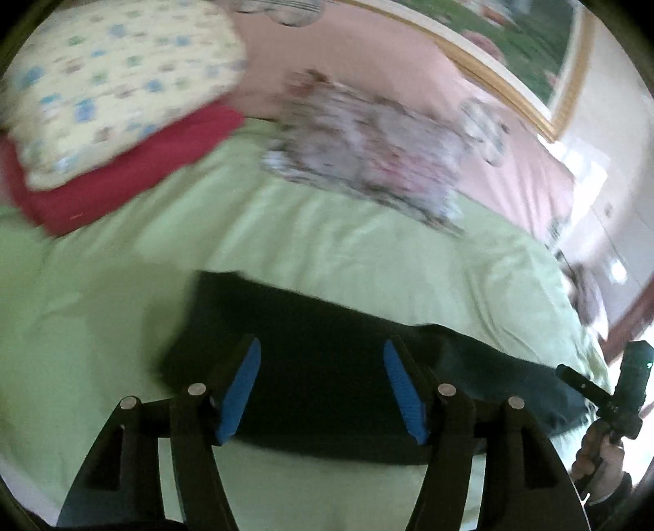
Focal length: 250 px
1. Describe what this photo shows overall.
A bed with a pale green sheet has several pillows along its head, and a piece of black cloth lies across it. A black gripper with blue pads reaches in from the bottom edge. At the right, a person's hand holds another black device.
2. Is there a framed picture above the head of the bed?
Yes, part of a picture in a gold-coloured frame is visible at the top right.
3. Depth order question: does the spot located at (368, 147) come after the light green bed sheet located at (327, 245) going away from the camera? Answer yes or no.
Yes.
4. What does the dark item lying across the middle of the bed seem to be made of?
Soft black fabric
